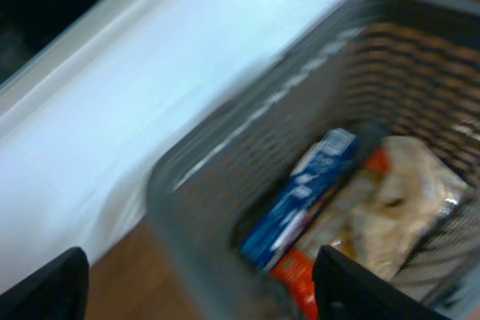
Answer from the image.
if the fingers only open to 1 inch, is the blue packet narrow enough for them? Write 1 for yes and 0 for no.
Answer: 0
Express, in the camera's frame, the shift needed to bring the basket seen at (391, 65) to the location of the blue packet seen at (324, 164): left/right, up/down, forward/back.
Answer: left 3.5 inches, down 6.0 inches, forward 1.6 inches
